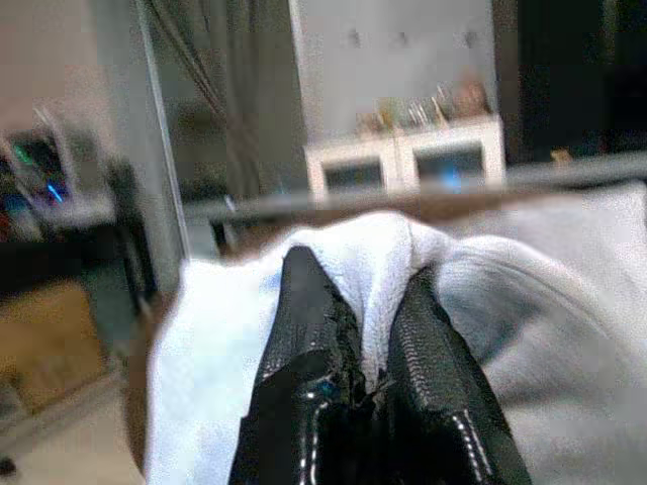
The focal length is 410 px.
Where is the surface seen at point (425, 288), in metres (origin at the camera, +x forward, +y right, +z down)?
(0.073, 0.018, 0.009)

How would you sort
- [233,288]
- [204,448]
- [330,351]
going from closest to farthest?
[330,351] < [204,448] < [233,288]

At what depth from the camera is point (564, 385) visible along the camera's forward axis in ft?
0.241

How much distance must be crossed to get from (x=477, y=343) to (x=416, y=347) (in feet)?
0.070

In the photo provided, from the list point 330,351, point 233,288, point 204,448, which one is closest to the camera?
point 330,351

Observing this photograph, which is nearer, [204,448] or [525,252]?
[525,252]

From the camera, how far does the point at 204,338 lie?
127 millimetres

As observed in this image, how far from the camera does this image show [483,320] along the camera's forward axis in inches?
3.08

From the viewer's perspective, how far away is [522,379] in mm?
76

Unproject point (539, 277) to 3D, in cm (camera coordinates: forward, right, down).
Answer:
(7.3, 3.9, 0.7)

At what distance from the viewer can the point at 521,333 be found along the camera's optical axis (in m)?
0.075

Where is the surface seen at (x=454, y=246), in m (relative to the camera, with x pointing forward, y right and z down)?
(0.081, 0.026, 0.001)

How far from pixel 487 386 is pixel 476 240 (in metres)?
0.030

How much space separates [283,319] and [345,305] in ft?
0.036

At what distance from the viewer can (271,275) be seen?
0.114 meters

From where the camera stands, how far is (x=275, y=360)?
0.063 m

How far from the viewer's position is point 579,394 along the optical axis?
0.073 metres

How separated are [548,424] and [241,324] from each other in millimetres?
78

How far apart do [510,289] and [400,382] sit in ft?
0.095

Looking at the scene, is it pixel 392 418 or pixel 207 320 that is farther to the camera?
pixel 207 320

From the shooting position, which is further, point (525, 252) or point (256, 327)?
point (256, 327)

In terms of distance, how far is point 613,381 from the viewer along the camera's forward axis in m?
0.071

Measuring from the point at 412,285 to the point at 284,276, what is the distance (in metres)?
0.025
